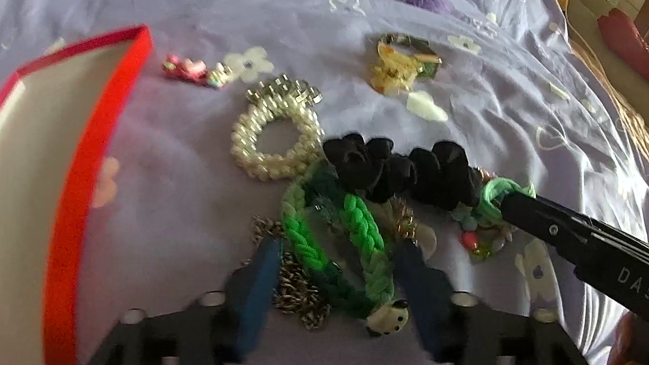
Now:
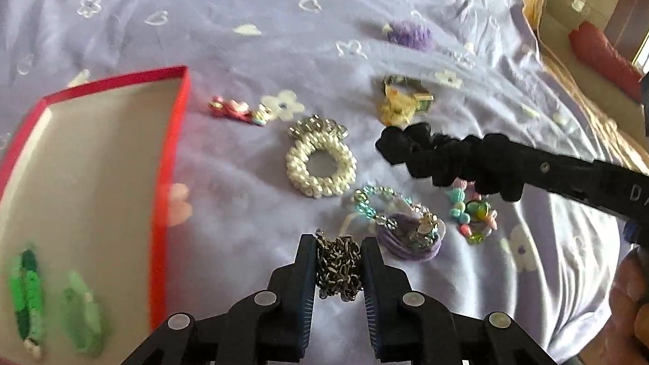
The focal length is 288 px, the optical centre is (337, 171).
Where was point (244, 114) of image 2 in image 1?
[199, 75]
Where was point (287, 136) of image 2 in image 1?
[243, 100]
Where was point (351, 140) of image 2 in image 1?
[325, 107]
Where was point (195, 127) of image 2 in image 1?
[144, 92]
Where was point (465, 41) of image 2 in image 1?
[487, 11]
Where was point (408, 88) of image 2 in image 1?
[411, 48]
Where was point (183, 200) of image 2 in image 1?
[111, 177]
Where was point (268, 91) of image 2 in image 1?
[235, 48]
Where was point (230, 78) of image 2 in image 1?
[197, 36]
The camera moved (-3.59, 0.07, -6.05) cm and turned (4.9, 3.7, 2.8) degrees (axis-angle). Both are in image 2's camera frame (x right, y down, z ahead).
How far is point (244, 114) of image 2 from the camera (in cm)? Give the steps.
Same point in image 1: (199, 75)
Lens distortion: too large to triangulate
Depth ≈ 25.3 cm
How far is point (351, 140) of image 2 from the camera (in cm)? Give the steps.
Same point in image 1: (325, 107)
Lens distortion: small
Corrected for the turn = (325, 107) rotated by (-4.9, -3.7, -2.8) degrees = (304, 133)
Disparity in x = 304 - 351 = -47 px
Pixels from centre = 304 - 337 = -33 px
Depth = (focal length · move right - pixels from centre · move ahead) / disparity = (288 · (-3.59) - (-33) · (-6.05)) / (-47) = (-1033.92 - 199.65) / (-47) = -1233.57 / (-47) = 26.2 cm
